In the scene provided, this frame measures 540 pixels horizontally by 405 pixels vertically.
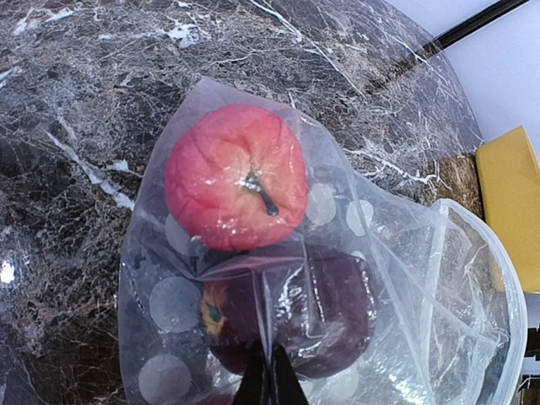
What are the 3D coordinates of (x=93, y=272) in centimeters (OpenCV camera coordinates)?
(-8.2, 3.3, 12.1)

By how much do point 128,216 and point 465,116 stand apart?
649 mm

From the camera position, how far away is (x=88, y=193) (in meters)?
0.13

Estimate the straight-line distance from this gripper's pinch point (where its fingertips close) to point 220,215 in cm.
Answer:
5.5

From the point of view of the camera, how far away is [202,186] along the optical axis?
0.342 ft

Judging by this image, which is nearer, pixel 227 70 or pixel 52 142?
pixel 52 142

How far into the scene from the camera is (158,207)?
0.14m

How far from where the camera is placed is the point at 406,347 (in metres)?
0.22

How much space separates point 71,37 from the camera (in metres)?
0.14

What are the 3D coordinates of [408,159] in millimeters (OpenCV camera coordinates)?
(163, -50, 294)

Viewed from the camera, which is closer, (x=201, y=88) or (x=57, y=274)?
(x=57, y=274)

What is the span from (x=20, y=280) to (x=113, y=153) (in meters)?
0.08

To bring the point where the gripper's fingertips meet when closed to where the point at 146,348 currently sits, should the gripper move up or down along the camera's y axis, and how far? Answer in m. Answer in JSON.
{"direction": "down", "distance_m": 0.018}

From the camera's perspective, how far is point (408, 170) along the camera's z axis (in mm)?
288

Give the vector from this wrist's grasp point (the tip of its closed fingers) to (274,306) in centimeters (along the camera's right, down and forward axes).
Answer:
(0.2, -2.0, 0.0)

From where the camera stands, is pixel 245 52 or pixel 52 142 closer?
pixel 52 142

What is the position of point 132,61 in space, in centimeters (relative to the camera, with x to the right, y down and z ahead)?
(-8.2, -9.0, 15.6)

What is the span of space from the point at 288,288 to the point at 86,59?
6.75 inches

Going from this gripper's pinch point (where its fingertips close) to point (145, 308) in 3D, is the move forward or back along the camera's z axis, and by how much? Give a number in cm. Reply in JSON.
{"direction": "forward", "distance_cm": 3.7}

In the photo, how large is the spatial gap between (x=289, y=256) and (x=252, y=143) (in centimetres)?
4.5

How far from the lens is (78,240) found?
0.397ft

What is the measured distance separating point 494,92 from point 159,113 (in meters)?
0.82

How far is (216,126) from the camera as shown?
10.9 centimetres

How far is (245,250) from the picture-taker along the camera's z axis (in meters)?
0.11

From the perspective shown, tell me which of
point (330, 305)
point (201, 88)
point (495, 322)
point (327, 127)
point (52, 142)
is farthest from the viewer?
point (495, 322)

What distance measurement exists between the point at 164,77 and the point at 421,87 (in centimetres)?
39.4

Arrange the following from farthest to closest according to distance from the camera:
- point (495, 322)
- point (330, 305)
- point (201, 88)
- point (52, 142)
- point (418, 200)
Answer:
point (495, 322)
point (418, 200)
point (201, 88)
point (52, 142)
point (330, 305)
